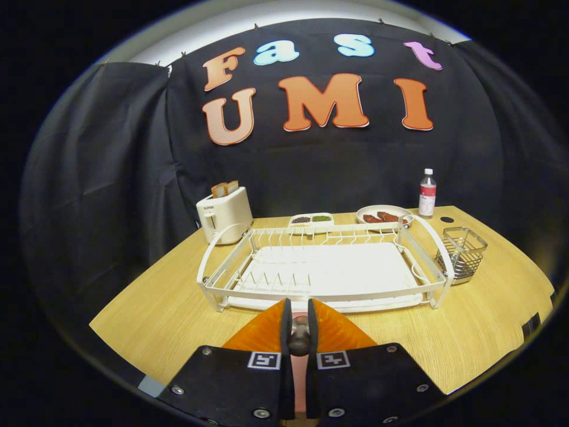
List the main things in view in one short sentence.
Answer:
A toaster with bread, a dish rack, a divided dish, a plate of food, a bottle and a wire basket are on a table in front of a dark curtain with colourful letters.
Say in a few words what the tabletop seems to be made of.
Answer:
Light-coloured wood
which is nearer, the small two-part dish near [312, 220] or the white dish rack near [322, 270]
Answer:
white dish rack
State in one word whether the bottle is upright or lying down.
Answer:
Upright
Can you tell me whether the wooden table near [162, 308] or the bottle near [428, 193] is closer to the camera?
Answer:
wooden table
